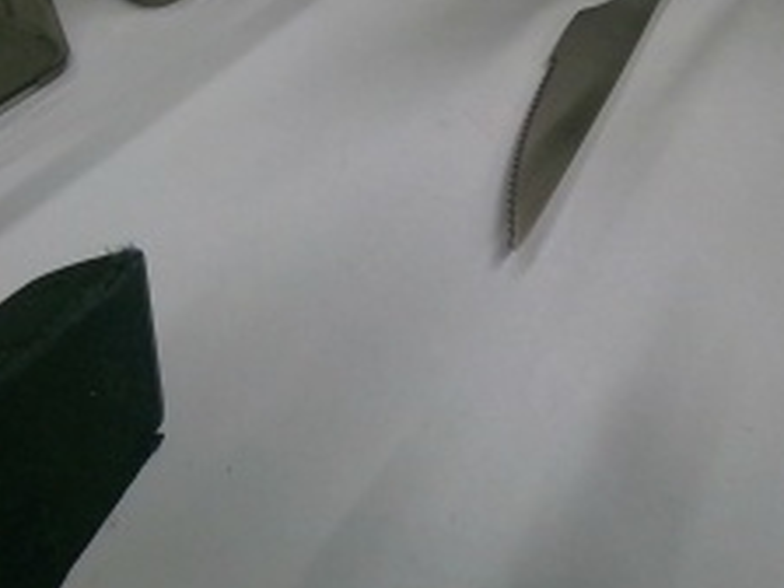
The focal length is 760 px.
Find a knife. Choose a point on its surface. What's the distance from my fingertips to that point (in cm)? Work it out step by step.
Where the fingertips would meet: pixel (523, 278), depth ≈ 11.4 cm
Knife: pixel (589, 57), depth ≈ 22.3 cm
Ahead = object depth - fingertip depth = 22.3 - 11.4 = 10.9 cm
Right of the fingertips ≈ 2.9 cm
Down from the fingertips ≈ -5.7 cm
Total distance = sqrt(ahead^2 + right^2 + down^2) = sqrt(10.9^2 + 2.9^2 + (-5.7)^2) = 12.6 cm
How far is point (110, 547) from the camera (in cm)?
12.8
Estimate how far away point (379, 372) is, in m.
0.154
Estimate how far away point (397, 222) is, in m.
0.178
